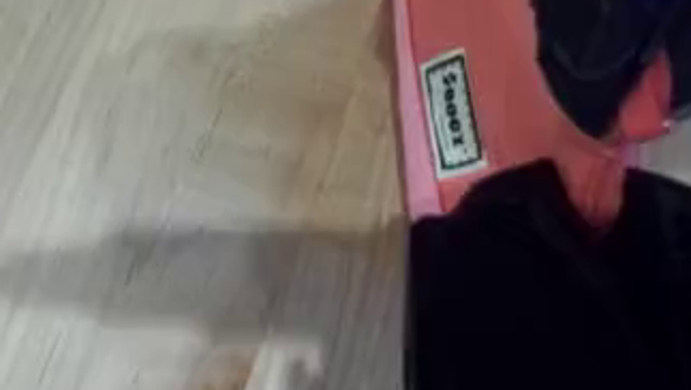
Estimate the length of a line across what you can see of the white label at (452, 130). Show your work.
Physical size ≈ 3.2 cm
Edge pixels: (438, 57), (461, 172)
Apparent size = √((461 − 438)² + (172 − 57)²) = 117 px
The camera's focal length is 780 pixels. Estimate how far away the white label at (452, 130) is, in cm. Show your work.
Depth = focal length × physical size / apparent size = 780 × 3.2 / 117 = 21.3 cm
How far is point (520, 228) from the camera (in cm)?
16.5
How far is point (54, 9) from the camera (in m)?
0.271
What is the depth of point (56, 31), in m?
0.269
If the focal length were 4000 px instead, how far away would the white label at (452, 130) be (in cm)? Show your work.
Depth = focal length × physical size / apparent size = 4000 × 3.2 / 117 = 109.4 cm
